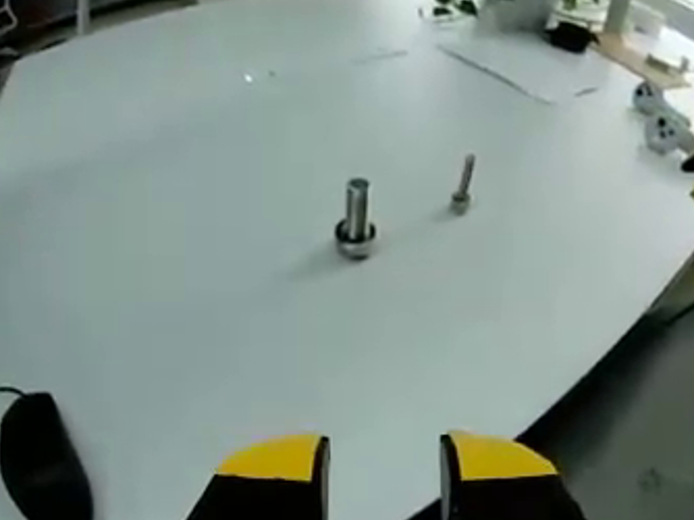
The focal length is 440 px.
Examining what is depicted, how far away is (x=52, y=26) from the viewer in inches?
141.20

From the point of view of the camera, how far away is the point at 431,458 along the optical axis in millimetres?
257

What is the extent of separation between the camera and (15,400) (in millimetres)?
246

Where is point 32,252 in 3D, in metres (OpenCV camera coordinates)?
(-0.324, -0.004, 0.367)

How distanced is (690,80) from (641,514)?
3.885ft

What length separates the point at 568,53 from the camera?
0.83 meters

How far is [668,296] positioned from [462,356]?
10.28 inches

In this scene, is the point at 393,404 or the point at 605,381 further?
the point at 605,381

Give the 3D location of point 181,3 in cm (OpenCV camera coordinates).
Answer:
(-161.6, -240.1, 346.1)

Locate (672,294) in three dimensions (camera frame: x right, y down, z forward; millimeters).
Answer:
(346, 41, 377)

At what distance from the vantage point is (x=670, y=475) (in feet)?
0.78

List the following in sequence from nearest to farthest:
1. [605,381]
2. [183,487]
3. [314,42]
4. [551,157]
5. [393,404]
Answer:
[183,487] < [393,404] < [605,381] < [551,157] < [314,42]

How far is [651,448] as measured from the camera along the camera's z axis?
0.26 meters

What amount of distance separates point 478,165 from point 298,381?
32.5 cm

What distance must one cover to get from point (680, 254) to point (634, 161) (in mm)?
191

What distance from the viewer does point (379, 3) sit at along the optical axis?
100.2 centimetres

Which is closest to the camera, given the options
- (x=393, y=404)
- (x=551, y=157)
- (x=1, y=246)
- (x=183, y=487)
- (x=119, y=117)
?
(x=183, y=487)

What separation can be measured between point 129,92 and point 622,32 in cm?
126.9

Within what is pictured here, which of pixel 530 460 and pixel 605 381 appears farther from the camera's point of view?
pixel 605 381

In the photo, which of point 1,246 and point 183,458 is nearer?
point 183,458

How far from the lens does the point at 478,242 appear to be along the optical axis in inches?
15.39

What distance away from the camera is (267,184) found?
443mm

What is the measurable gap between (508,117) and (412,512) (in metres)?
0.53
